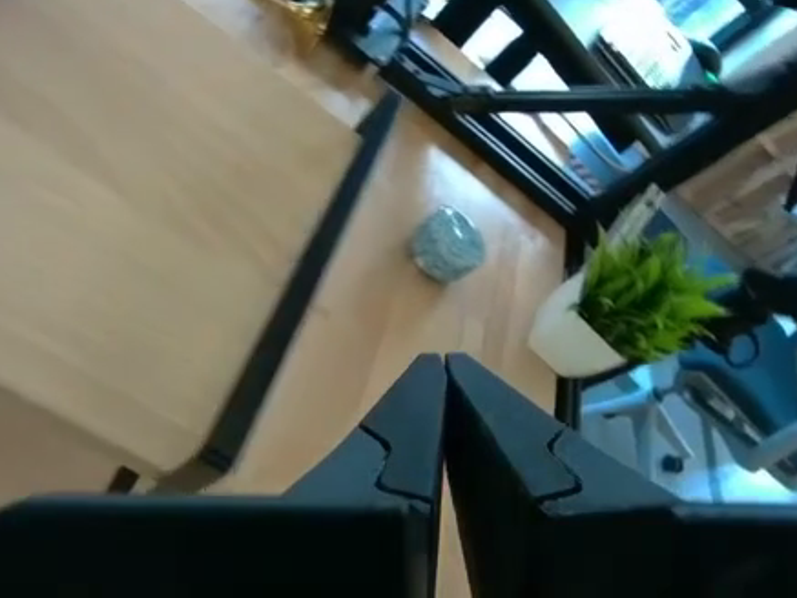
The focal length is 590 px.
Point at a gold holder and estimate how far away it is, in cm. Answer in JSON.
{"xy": [309, 13], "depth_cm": 54.5}
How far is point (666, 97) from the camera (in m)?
0.578
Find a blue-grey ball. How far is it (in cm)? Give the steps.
Position in the image: (445, 241)
Opposite edges: (420, 269), (473, 225)
Apparent size = √((473 − 420)² + (269 − 225)²) = 69 px
True size ≈ 6.2 cm
Distance = focal length × true size / apparent size = 590 × 6.2 / 69 = 53.0 cm
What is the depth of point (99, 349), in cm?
18.2
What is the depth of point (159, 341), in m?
0.194
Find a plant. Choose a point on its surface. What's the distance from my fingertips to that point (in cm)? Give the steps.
Where the fingertips would meet: pixel (439, 379), depth ≈ 11.0 cm
Plant: pixel (644, 305), depth ≈ 47.4 cm
Ahead = object depth − fingertip depth = 47.4 − 11.0 = 36.4 cm
Right of the fingertips ≈ 19.9 cm
Down from the fingertips ≈ 0.5 cm
Straight-line distance = √(ahead² + right² + down²) = √(36.4² + 19.9² + 0.5²) = 41.5 cm
